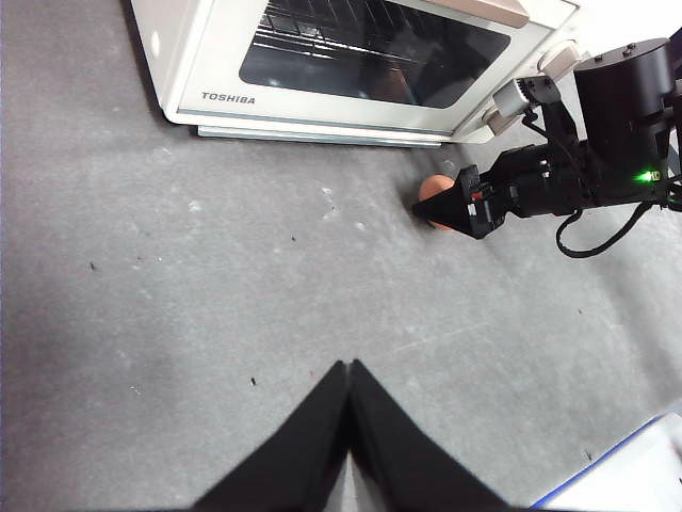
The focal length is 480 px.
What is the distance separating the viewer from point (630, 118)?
32.8 cm

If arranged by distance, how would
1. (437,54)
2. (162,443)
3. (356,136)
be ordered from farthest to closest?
(356,136), (437,54), (162,443)

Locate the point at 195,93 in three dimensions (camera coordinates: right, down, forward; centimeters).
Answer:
(-10.7, -11.4, 34.0)

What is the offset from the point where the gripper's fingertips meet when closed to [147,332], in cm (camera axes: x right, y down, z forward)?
(-12.6, 1.7, 17.9)

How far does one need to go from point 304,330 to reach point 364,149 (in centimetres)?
22.0

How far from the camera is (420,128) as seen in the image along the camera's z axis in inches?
19.24

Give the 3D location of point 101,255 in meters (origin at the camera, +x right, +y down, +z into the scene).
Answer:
(-0.158, -0.001, 0.310)

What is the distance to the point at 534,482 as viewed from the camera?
1.301 feet

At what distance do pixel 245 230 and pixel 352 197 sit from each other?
11.9 centimetres

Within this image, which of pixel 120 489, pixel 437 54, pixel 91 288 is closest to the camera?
pixel 120 489

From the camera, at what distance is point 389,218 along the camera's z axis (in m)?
0.464

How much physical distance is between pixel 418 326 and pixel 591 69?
231 mm

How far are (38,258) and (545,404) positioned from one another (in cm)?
41.9

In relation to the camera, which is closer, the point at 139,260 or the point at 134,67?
the point at 139,260

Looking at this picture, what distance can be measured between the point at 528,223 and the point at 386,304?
0.867ft

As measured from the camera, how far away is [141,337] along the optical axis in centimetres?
29.8

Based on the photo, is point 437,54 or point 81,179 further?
point 437,54

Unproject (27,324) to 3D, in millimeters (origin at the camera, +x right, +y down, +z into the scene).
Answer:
(-179, 38, 271)

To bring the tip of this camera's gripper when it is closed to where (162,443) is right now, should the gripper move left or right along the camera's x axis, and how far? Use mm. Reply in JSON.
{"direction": "left", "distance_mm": 107}

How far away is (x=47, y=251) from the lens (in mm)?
295

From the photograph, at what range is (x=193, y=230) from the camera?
0.352m

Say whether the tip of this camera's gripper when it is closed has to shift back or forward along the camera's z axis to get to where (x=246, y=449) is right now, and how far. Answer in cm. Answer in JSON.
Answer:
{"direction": "forward", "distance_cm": 17.4}

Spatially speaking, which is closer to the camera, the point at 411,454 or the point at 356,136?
the point at 411,454

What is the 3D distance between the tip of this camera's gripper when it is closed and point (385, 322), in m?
0.280

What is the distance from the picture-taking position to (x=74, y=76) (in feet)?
1.198

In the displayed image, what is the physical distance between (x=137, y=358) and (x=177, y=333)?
0.028m

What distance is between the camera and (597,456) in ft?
1.471
